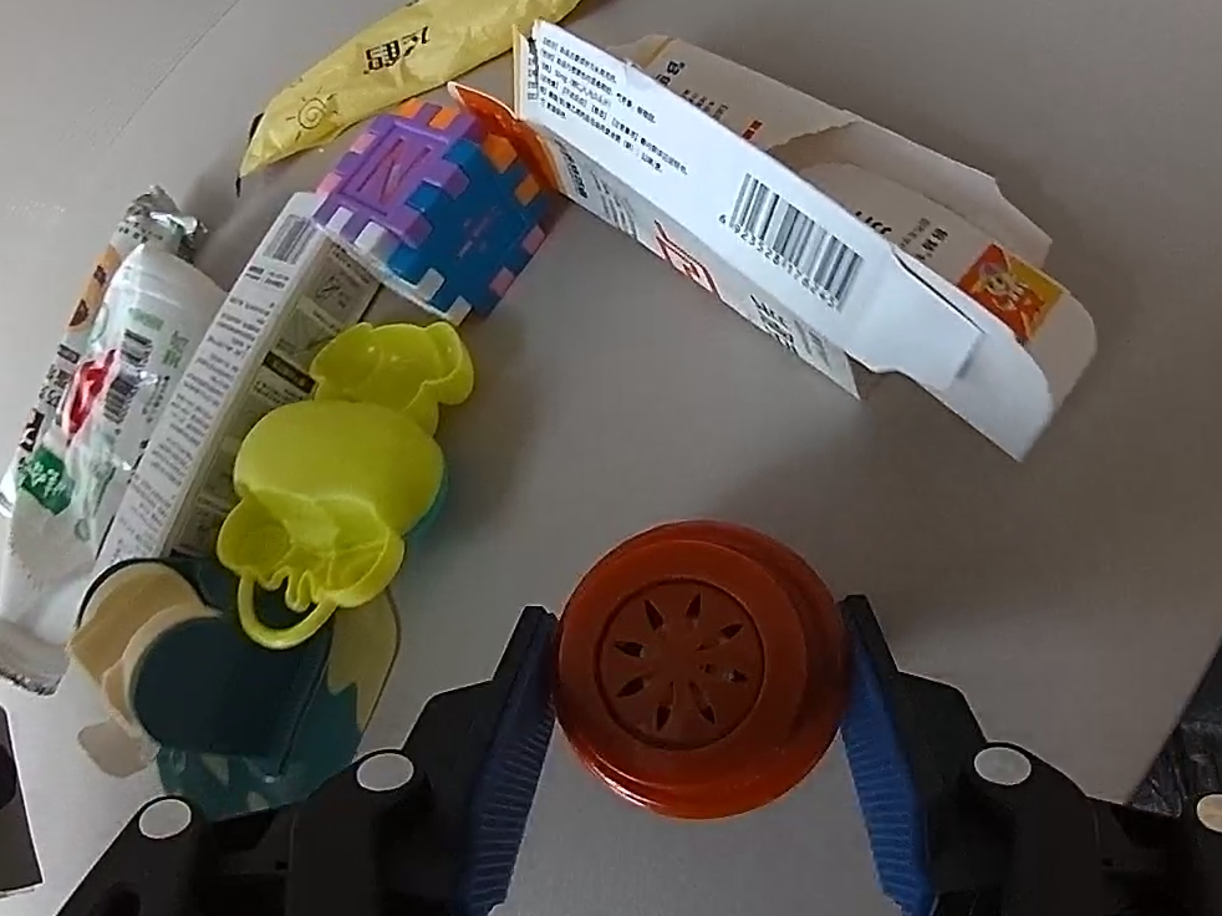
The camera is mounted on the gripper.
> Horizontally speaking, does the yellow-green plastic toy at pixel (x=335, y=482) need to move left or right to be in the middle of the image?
Right
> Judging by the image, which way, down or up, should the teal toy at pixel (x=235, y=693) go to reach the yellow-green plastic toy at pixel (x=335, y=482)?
Up
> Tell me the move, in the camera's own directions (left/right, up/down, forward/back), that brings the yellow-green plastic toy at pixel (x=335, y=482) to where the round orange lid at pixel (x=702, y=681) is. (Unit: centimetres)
Right: 7.3 centimeters; down: 2.3 centimeters; back: 4.4 centimeters
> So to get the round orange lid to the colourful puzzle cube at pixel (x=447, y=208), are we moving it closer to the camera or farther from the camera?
Farther
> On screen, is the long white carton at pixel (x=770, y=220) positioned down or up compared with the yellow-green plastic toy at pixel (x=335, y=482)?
Up
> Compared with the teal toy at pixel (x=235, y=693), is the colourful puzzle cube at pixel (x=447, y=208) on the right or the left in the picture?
Right
